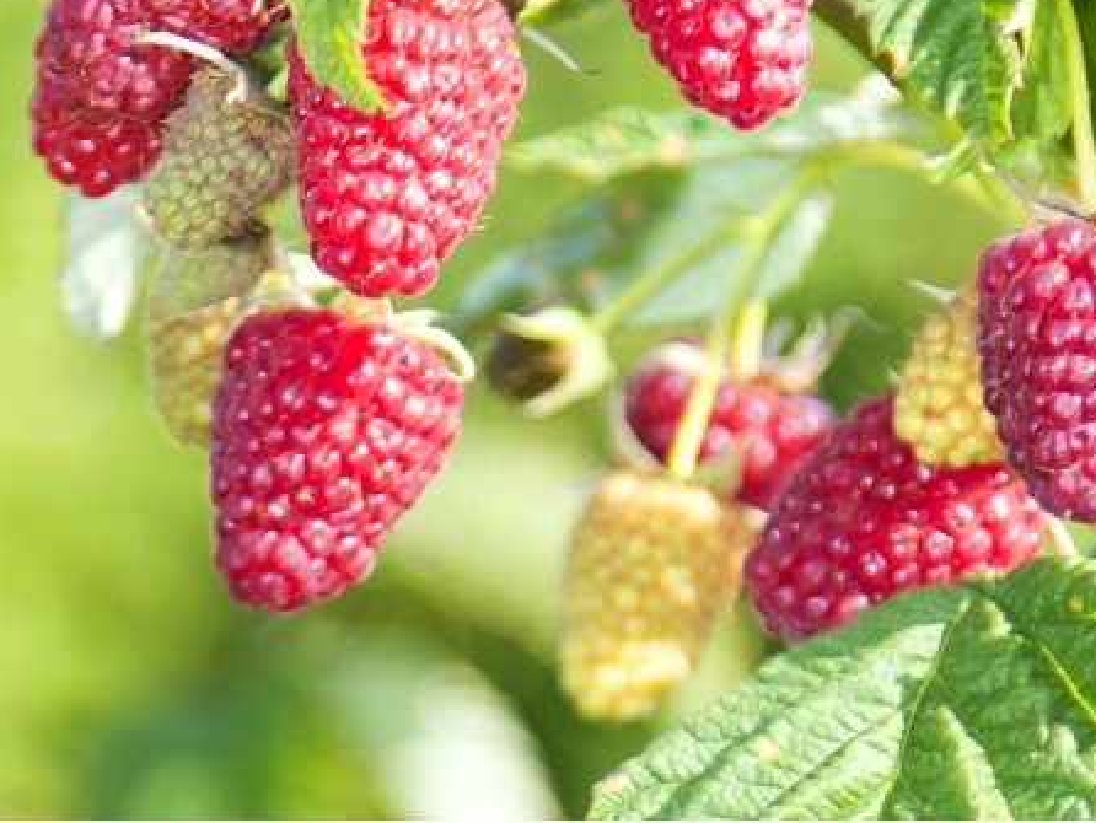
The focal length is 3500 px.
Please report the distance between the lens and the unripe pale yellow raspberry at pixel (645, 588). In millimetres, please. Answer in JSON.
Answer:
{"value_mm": 283}
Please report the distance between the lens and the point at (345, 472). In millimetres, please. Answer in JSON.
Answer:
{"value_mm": 244}
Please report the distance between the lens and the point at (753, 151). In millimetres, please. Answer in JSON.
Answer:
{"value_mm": 281}
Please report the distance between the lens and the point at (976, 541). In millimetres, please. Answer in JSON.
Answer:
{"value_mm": 247}
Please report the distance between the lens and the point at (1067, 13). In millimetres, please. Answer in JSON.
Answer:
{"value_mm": 239}
